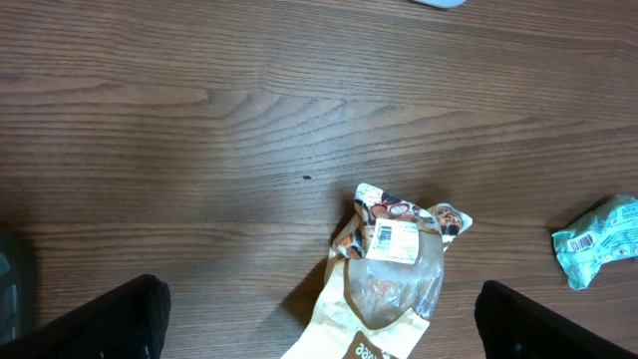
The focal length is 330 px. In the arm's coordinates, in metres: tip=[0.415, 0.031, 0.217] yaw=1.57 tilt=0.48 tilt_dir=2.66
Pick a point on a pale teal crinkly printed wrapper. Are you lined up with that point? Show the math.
Pale teal crinkly printed wrapper: at (596, 242)
Where the gripper would land: (265, 207)
Offset right in the picture: about 0.381 m
Offset up in the picture: about -0.047 m
Picture right, in the arm's axes = (cos(yaw), sin(yaw)) = (cos(1.57), sin(1.57)) = (0.001, 1.000)
Picture up, in the arm's axes = (-sin(yaw), cos(yaw)) = (-1.000, 0.001)
Move = offset right * picture right + offset up * picture up = 0.381 * (0.001, 1.000) + (-0.047) * (-1.000, 0.001) = (0.047, 0.381) m
Target = tip + move = (0.415, 0.031) + (0.047, 0.381) = (0.462, 0.412) m
Length of the move = sqrt(0.047^2 + 0.381^2) = 0.384 m
Lined up (within 0.02 m)? 0.384 >= 0.02, so no
